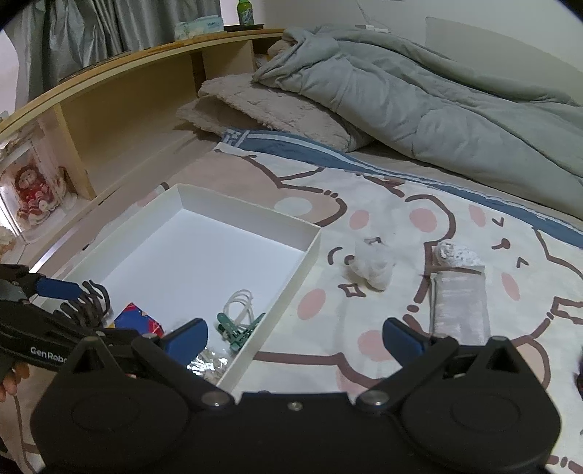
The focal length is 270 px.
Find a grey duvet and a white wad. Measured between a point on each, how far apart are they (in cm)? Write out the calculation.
Grey duvet: pixel (419, 95), depth ≈ 54.5 cm
White wad: pixel (371, 262), depth ≈ 31.6 cm
Offset across the image ≈ 45.9 cm
Depth offset = 54.5 - 31.6 = 22.9 cm
Distance = √(offset across the image² + depth offset²) = √(45.9² + 22.9²) = 51.3 cm
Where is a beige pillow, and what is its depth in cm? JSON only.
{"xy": [262, 105], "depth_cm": 56.4}
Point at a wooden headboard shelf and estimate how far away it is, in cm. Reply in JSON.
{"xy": [120, 92], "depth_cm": 62.2}
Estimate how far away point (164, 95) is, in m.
0.788
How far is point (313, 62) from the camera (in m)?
0.513
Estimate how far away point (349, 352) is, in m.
0.267
